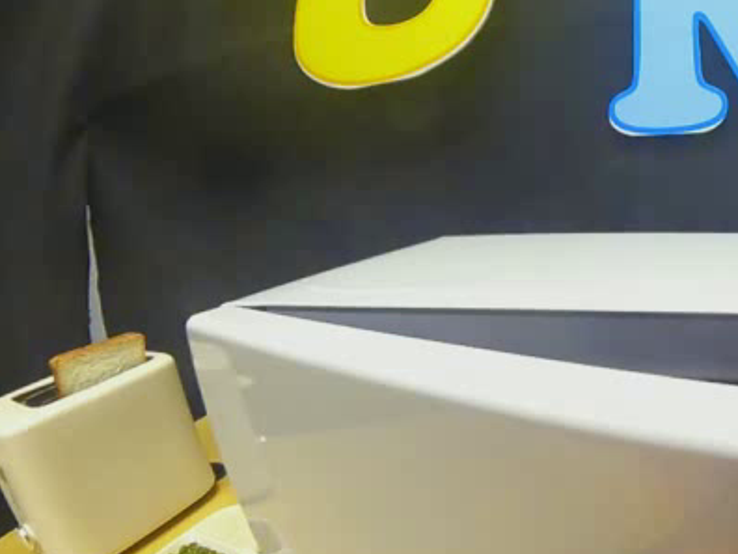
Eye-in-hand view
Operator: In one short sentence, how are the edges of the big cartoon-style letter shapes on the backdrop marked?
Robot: They are outlined in a different shade from their fill.
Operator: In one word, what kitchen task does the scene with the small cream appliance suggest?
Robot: Toasting
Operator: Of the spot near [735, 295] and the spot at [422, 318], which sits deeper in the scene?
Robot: The spot at [422, 318]
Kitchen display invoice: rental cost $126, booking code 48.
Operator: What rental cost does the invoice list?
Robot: $126
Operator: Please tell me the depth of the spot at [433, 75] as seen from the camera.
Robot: 62.1 cm
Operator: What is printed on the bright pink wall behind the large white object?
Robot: The wall is dark, not pink.
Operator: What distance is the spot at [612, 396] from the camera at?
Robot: 12.3 cm
